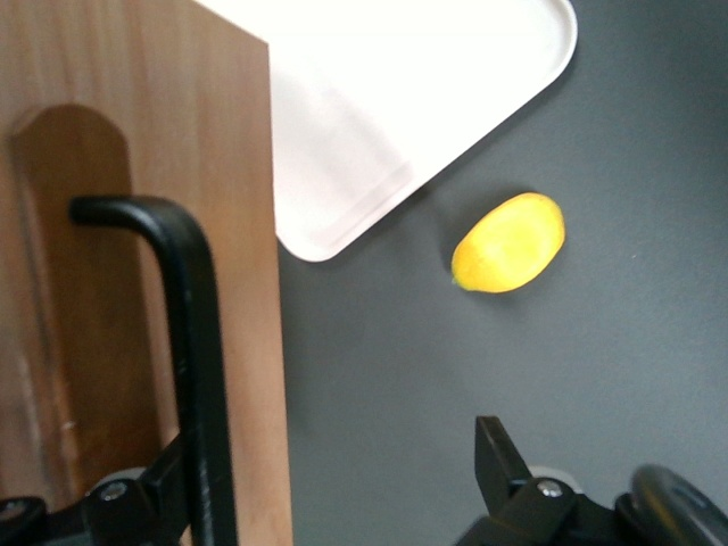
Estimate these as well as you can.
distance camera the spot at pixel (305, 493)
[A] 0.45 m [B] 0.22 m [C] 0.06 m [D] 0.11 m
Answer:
A
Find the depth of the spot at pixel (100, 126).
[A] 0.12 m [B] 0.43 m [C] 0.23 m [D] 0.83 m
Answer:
A
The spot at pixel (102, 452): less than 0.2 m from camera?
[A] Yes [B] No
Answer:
A
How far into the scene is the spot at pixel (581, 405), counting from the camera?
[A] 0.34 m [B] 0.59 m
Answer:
A
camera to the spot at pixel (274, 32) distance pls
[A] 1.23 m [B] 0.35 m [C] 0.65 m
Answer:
B
